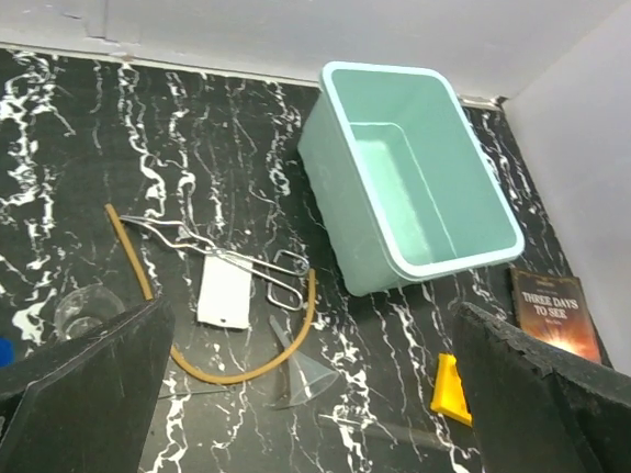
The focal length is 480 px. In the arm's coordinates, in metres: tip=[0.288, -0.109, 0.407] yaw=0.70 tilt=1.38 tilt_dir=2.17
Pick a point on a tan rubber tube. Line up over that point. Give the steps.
Tan rubber tube: pixel (220, 380)
Spot straight below the gripper: (142, 431)
Gap right in the image ≈ 0.070 m
Gap up in the image ≈ 0.055 m
Image right, in the arm's axes = (cos(yaw), sin(yaw)) = (cos(0.70), sin(0.70)) = (0.765, 0.644)
Image up, in the arm's axes = (-sin(yaw), cos(yaw)) = (-0.644, 0.765)
Move = gap right * image right + gap up * image up = 0.070 * (0.765, 0.644) + 0.055 * (-0.644, 0.765) = (0.018, 0.087) m
Goal = tip + move = (0.288, -0.109) + (0.018, 0.087) = (0.306, -0.022) m
Length of the move = sqrt(0.018^2 + 0.087^2) = 0.089 m
Lined up to begin with (within 0.02 m)? 0.089 >= 0.02, so no
